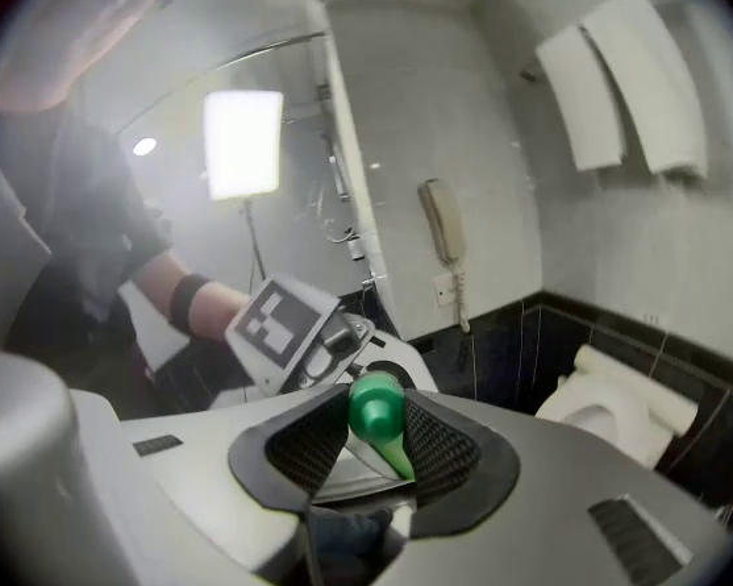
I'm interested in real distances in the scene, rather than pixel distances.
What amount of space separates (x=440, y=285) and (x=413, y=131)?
0.437m

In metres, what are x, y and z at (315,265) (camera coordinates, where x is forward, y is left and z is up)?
(1.142, 0.303, 0.161)

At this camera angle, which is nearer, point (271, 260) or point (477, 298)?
point (477, 298)

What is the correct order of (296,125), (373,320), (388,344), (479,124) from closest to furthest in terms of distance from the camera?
(388,344) < (479,124) < (296,125) < (373,320)

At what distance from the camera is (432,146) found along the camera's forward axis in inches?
17.51

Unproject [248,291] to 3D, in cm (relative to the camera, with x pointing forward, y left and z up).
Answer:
(122.1, 78.9, 0.4)

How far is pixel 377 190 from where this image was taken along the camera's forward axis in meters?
0.469

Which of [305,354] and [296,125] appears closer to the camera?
[305,354]

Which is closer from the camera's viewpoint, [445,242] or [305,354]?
[305,354]

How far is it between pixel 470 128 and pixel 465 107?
0.073m

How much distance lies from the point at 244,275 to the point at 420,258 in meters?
1.161

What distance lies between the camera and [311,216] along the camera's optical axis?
3.207 feet

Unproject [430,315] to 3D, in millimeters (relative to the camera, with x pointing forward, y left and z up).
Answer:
(572, -192, -68)

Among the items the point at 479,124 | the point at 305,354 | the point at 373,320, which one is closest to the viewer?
the point at 305,354

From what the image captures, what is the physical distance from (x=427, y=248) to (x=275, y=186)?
0.707 meters

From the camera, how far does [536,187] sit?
482 millimetres

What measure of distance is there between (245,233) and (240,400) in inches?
52.09

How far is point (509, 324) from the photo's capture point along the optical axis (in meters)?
0.618

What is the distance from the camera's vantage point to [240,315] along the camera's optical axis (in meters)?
0.147

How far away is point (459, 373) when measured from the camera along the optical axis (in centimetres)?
64.6

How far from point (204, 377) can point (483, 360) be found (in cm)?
195.9

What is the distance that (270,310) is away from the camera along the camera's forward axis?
15.1cm

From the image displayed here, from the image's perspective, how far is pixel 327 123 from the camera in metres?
0.826
